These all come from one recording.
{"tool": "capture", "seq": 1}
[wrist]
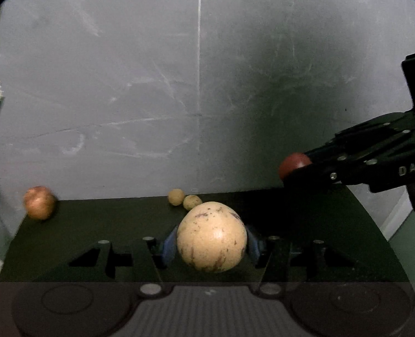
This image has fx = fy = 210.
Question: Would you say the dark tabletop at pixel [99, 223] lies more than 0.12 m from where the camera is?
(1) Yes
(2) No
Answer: 1

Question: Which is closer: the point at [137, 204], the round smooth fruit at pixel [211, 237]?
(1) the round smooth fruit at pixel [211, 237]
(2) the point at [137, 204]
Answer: 1

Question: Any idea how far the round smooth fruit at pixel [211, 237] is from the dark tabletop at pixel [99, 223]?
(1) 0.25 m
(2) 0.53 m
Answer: 1

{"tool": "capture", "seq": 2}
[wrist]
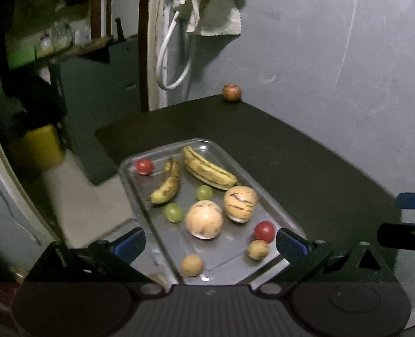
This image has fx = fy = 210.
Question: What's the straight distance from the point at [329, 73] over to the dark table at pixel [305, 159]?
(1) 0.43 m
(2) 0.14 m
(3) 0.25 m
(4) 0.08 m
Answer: 3

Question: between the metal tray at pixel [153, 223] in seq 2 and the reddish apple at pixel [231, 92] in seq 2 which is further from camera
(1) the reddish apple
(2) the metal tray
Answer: 1

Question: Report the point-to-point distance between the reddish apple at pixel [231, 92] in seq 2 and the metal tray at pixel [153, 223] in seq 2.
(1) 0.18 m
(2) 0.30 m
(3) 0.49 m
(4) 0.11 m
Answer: 3

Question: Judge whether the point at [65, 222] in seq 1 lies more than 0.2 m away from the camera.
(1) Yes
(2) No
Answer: 1

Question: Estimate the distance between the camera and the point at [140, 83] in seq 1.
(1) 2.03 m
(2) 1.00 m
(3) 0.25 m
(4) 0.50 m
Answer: 3

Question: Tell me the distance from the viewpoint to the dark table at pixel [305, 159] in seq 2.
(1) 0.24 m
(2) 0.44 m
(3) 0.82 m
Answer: 2

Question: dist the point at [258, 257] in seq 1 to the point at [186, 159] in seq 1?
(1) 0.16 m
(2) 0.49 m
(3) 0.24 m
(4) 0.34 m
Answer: 3

